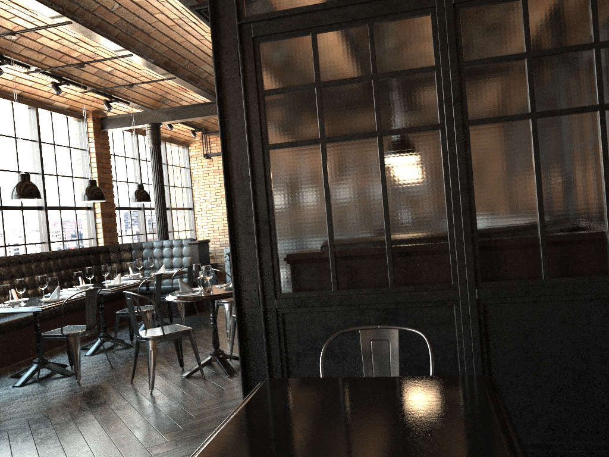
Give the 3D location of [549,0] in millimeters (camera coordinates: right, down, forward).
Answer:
(1215, -1127, 2613)

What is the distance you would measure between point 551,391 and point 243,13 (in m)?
2.58

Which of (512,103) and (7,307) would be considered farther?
(7,307)

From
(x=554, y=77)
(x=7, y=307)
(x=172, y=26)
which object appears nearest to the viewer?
(x=554, y=77)

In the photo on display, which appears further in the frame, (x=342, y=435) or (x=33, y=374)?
(x=33, y=374)

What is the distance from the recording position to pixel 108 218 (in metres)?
9.56

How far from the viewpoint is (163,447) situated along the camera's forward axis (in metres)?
3.29

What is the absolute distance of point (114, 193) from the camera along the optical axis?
10167 mm

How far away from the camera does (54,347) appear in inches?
261

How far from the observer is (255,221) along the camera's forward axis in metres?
2.94

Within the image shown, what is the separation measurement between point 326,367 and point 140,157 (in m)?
9.33

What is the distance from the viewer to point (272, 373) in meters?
2.97

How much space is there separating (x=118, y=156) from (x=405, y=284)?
8848 mm

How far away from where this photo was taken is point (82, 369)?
5.43 m

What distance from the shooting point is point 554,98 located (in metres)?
2.62

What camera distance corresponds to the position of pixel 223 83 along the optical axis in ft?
9.83

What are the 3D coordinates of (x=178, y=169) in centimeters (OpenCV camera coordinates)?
(-309, -144, 1295)

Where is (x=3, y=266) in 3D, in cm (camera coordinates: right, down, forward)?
(-379, 48, 663)

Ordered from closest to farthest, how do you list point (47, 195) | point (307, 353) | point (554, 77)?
1. point (554, 77)
2. point (307, 353)
3. point (47, 195)

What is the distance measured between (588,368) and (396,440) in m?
1.74

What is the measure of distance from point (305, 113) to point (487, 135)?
962 millimetres

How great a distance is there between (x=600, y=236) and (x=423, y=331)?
99 cm
